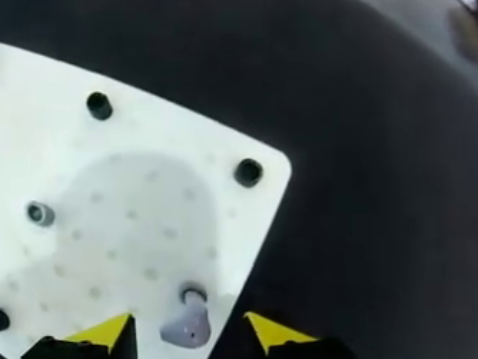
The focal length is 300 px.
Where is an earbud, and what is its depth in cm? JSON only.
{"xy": [183, 325], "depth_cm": 10.0}
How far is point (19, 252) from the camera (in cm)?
13.0
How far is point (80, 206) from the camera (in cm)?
13.6
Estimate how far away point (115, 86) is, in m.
0.15
